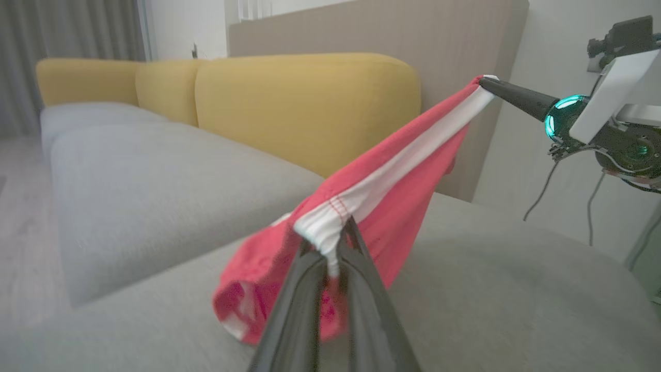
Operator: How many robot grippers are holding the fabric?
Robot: Two grippers are holding the fabric.
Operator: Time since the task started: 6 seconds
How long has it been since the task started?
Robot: It has been 6 seconds since the task started.
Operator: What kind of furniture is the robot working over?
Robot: It is working over a sofa with grey seats.
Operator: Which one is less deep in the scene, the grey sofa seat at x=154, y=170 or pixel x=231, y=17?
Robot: The grey sofa seat at x=154, y=170.
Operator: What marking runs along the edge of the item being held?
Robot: A white band
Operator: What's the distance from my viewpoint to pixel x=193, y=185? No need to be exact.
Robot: Approx. 0.53 m.
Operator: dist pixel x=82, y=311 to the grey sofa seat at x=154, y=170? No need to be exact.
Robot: Approx. 0.43 m.
